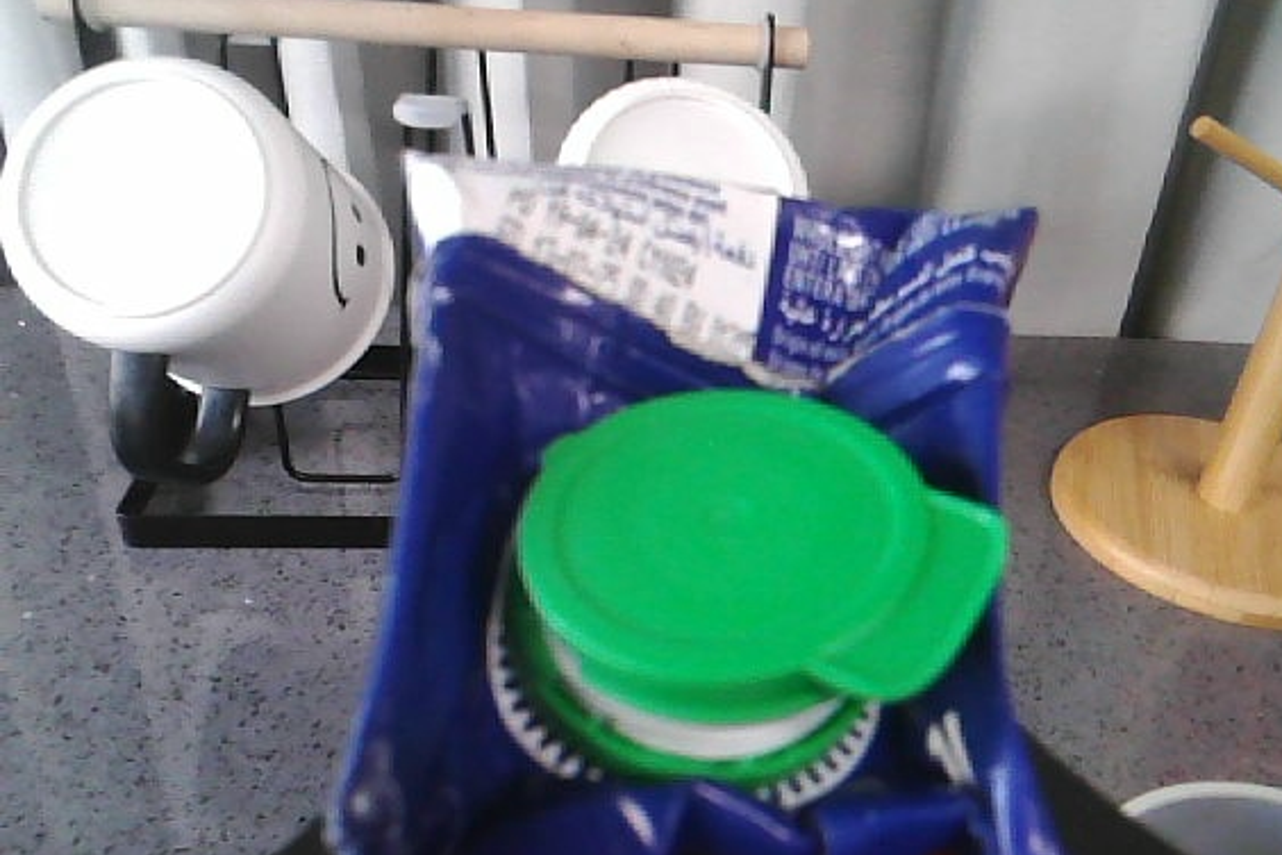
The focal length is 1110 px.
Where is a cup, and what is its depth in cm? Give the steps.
Pixel: (178, 228)
Opposite edges: (76, 333), (306, 144)
Apparent span = sqrt((306 - 76)^2 + (333 - 144)^2) = 298 px
Actual span ≈ 8.0 cm
Distance from the camera = focal length * actual span / apparent span = 1110 * 8.0 / 298 = 29.8 cm
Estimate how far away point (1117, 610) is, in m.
0.407
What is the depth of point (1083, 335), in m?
0.590
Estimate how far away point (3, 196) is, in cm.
30.0
